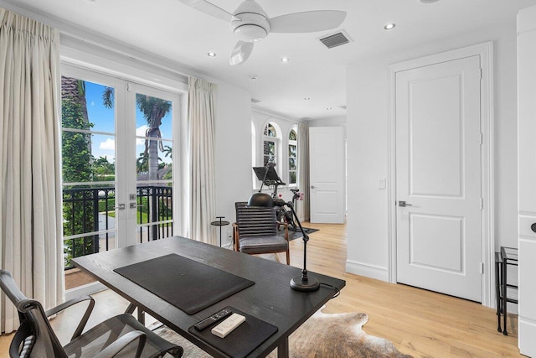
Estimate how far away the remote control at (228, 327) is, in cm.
102.5
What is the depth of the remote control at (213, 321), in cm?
107.6
